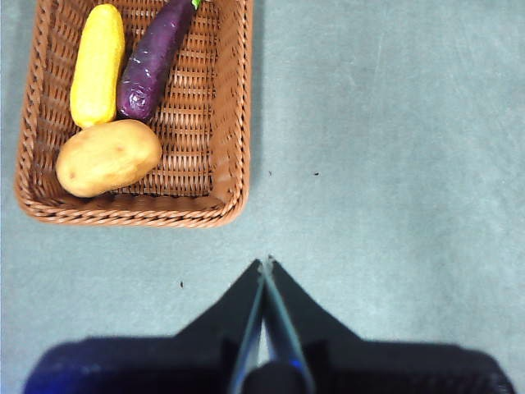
Does a 2 cm opening suffice to grasp the potato across its width? (yes/no)

no

Which is farther from the spot the photo was taken from, the potato or the basket? Tell me briefly.

The basket, by depth.

